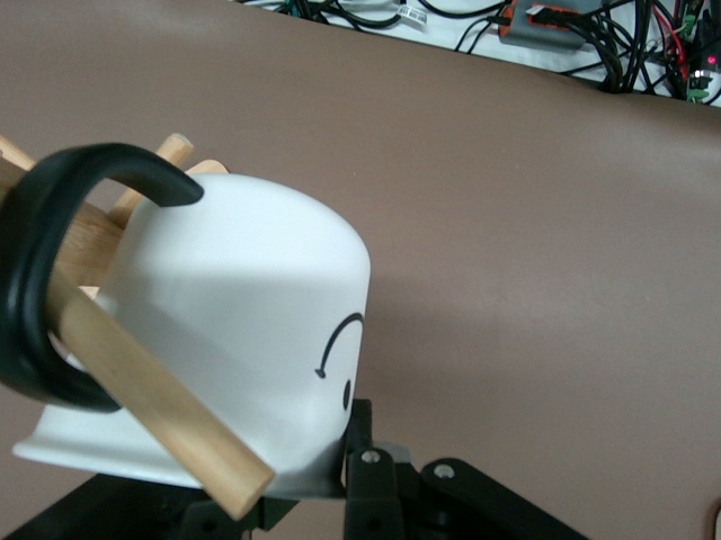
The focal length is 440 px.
Q1. does the wooden peg seen at column 135, row 372 sit closer to the lens than the surface at column 398, row 242 does
A1. Yes

Q2. Give the depth of the cup seen at column 237, row 326 relative to the camera. (in centimeters) Tell me briefly.
A2. Its depth is about 11.2 centimeters.

Q3. Is the gap between the camera and the surface at column 664, row 264 smaller than 100 centimeters?
A3. Yes

Q4. I'm trying to figure out if the surface at column 185, row 214 or the surface at column 581, row 389 is closer to the camera. Which? Tell me briefly.
A4. Going with the surface at column 185, row 214.

Q5. Depth to the surface at column 36, row 344, please. (in centimeters) Tell me briefly.
A5. The camera is 7.6 centimeters from the surface at column 36, row 344.

Q6. Can you tell how far the surface at column 409, row 336 is from the camera, in centimeters? Tell me briefly.
A6. The camera is 43.3 centimeters from the surface at column 409, row 336.

Q7. please estimate depth for the surface at column 523, row 395
(in centimeters) Tell me briefly.
A7. Somewhere near 45.3 centimeters.

Q8. How distant is the cup seen at column 237, row 326 from the wooden peg seen at column 135, row 372, in centimeters? Tell me briefly.
A8. Straight line: 3.3 centimeters.

